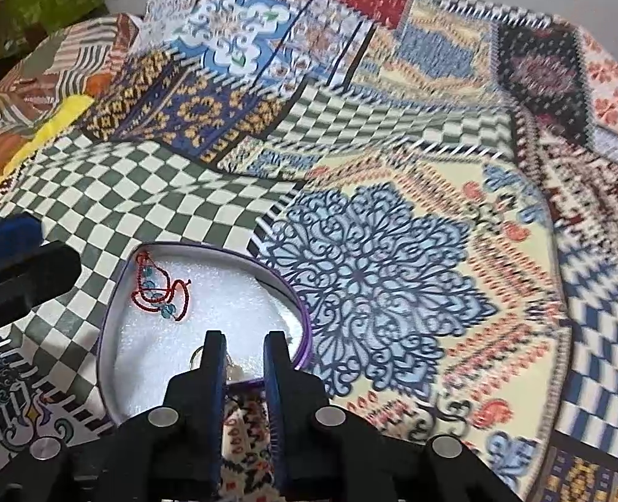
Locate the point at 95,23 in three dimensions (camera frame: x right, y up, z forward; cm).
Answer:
(-49.9, 57.4, 70.3)

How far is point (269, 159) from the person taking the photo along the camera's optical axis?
28.9 centimetres

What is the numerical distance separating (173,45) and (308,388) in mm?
367

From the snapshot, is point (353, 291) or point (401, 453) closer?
point (401, 453)

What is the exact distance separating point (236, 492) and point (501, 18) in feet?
2.19

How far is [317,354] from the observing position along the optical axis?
181mm

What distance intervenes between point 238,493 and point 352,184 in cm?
18.1

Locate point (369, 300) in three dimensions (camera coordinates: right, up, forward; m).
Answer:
(0.031, -0.025, 0.188)

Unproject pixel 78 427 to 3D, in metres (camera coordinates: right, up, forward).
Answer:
(-0.121, -0.098, 0.161)

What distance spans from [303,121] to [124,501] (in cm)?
33.1

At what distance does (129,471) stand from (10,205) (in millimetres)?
274

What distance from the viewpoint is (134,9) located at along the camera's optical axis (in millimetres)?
1269

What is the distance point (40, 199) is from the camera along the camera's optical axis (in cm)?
22.7

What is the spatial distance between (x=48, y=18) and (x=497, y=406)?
160.4cm

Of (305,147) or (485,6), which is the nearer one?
(305,147)

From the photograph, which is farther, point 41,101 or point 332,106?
point 41,101

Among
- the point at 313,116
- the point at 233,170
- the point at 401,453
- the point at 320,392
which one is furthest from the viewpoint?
the point at 313,116

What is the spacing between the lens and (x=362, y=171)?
0.24 m

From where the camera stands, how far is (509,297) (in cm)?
17.3

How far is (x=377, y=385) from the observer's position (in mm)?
161

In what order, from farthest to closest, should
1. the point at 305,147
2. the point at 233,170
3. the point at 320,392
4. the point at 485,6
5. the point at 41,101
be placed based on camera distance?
1. the point at 41,101
2. the point at 485,6
3. the point at 305,147
4. the point at 233,170
5. the point at 320,392

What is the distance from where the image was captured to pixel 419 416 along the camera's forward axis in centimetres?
14.4

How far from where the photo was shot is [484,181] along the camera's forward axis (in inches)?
8.96
